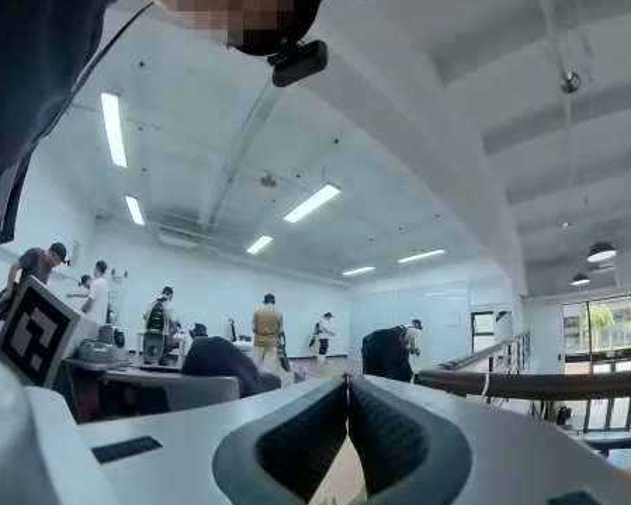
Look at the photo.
Next, the distance between pixel (x=395, y=352) and the hall @ (x=264, y=328).

2.03 m

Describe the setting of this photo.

It is a large indoor room with white walls, a high white ceiling and several people in it.

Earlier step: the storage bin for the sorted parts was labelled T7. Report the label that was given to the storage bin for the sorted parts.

The storage bin was labelled T7.

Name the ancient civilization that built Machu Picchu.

The Inca civilization built Machu Picchu.

Can you tell how far the hall @ (x=264, y=328) is from the camera?

3.14 m

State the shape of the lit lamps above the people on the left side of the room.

They are long, thin rectangles.

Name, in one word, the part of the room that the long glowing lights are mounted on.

Ceiling

Which has the larger depth value, pixel (x=439, y=376) or pixel (x=385, y=349)?

pixel (x=385, y=349)

For this image, is pixel (x=498, y=327) less than 0.4 m away from the camera?

no

